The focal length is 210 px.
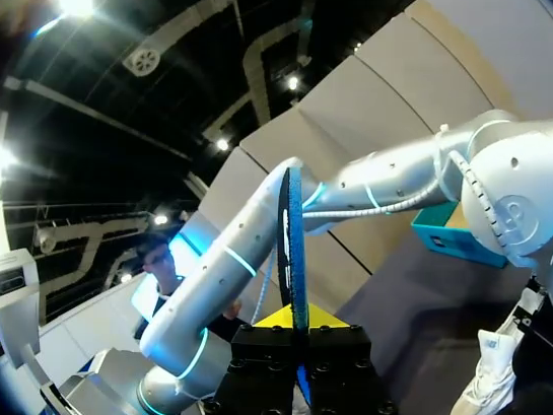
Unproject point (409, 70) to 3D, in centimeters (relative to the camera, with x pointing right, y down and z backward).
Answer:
(118.6, -134.9, -142.4)

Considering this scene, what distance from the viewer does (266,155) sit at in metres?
1.679

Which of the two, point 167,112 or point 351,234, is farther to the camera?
point 167,112

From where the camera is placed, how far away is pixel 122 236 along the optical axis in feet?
18.378

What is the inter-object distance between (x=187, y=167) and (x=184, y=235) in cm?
488.8

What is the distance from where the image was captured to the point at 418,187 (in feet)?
0.684

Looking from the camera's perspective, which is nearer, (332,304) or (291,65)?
(332,304)

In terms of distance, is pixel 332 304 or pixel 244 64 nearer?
pixel 332 304

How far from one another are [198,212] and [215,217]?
0.221 m

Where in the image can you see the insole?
(292, 244)

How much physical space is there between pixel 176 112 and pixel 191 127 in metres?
0.757

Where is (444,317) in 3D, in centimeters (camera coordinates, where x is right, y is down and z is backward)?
(44.8, 29.0, -38.5)

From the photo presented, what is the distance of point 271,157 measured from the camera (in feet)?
5.525

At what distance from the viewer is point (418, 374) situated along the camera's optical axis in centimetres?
31.1

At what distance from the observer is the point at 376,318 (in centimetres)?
63.6

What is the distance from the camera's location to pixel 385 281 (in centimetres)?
76.9

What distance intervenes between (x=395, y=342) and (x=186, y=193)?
22.744 feet

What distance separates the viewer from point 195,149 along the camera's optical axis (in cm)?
578.8
